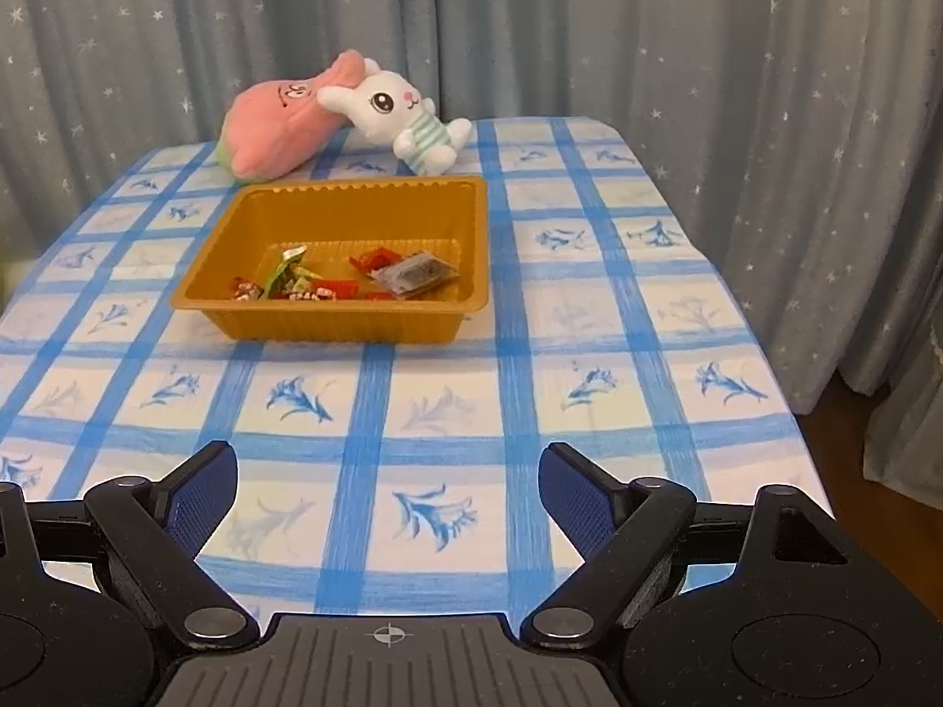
Operator: Which image half, left or right, should the arm drop a lid in so it shares a side with the pink plush toy?
Robot: left
Operator: When adding a border on one side to centre the pink plush toy, which side gets the border, right or left?
Robot: left
